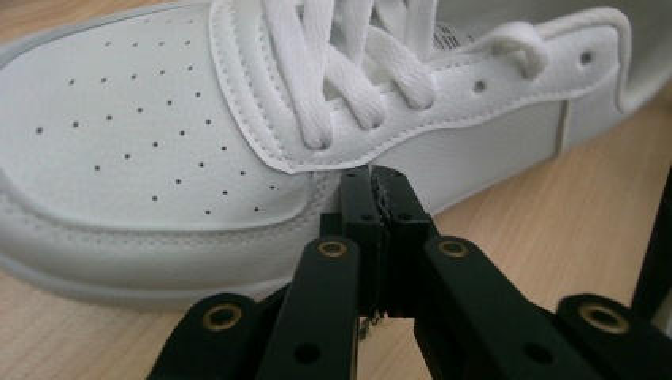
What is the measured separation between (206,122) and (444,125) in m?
0.076

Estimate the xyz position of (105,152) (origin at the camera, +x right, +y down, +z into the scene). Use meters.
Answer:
(-0.067, -0.011, 0.099)

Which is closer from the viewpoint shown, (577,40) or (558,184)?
(577,40)

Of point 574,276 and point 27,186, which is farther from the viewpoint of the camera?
point 574,276

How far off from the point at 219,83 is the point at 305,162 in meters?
0.034

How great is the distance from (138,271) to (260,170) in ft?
0.147

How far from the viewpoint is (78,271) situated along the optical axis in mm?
96

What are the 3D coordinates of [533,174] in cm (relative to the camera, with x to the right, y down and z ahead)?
(12.3, -1.0, 21.4)

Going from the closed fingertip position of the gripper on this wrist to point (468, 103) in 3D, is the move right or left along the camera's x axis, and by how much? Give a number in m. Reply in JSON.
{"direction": "right", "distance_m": 0.034}

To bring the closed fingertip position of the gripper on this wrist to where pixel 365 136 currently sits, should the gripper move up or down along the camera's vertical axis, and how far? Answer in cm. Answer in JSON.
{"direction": "up", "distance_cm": 1.9}

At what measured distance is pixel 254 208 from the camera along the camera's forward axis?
10.4 centimetres

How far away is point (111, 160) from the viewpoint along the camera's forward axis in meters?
0.098

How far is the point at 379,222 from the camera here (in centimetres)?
8.0

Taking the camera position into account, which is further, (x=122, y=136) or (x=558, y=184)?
(x=558, y=184)

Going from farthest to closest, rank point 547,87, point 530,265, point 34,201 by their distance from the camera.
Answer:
1. point 530,265
2. point 547,87
3. point 34,201

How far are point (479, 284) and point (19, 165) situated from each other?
0.119 m

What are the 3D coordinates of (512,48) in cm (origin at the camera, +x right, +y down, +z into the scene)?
(5.6, -4.5, 10.8)

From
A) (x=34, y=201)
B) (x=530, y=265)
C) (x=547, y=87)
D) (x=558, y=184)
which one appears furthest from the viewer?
(x=558, y=184)

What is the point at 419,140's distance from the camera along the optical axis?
116 millimetres

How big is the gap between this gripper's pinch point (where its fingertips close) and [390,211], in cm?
2.8

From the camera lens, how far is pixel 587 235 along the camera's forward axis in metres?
0.216

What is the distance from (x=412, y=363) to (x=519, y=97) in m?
0.119

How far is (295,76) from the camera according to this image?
0.098 metres

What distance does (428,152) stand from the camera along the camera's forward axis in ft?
0.397

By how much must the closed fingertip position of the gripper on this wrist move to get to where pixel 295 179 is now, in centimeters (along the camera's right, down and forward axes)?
(-2.2, -0.5, -0.7)

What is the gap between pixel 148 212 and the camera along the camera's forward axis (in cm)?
9.7

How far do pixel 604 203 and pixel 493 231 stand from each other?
0.336 ft
